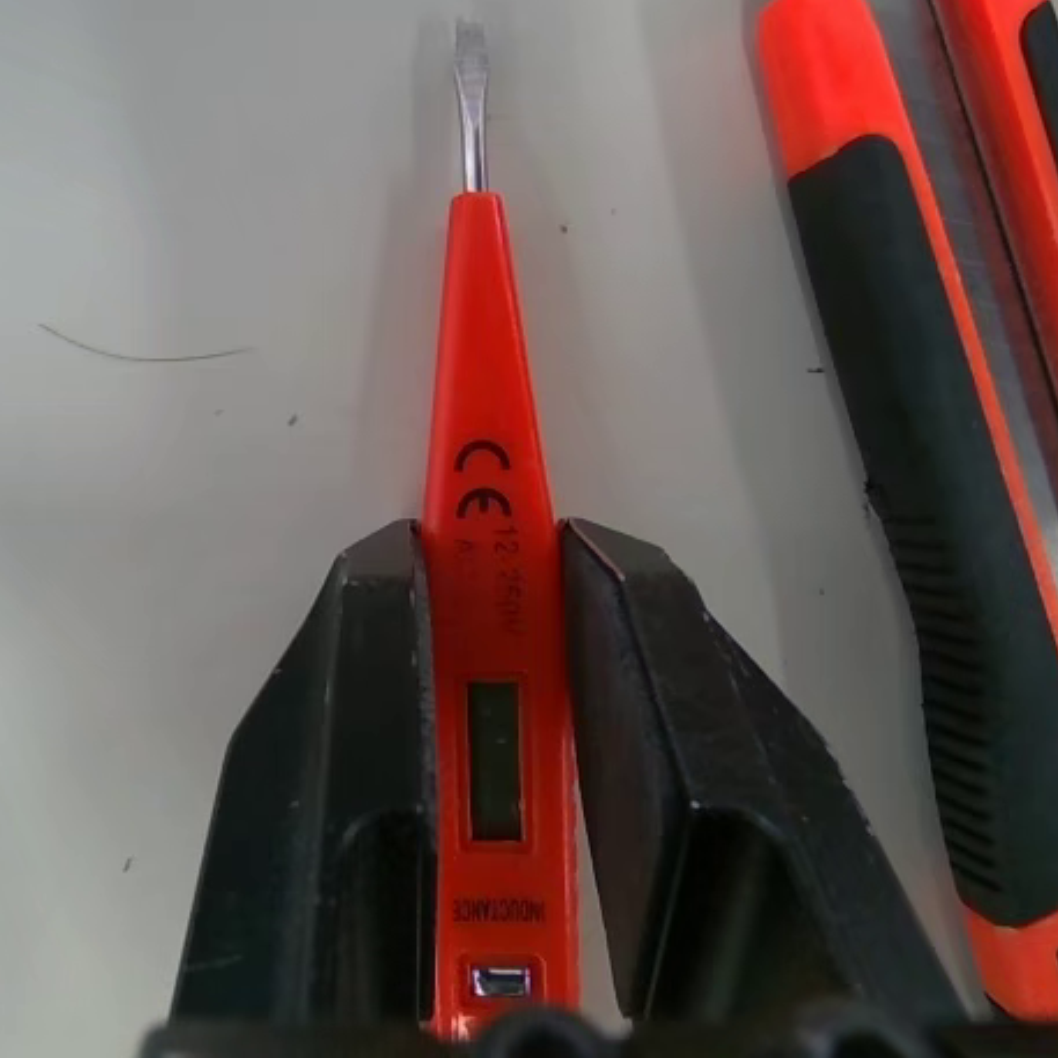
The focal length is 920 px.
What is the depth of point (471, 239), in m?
0.096
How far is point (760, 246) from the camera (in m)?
0.098
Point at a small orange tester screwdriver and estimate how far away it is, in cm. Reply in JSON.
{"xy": [491, 547], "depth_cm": 9.5}
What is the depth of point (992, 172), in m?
0.093
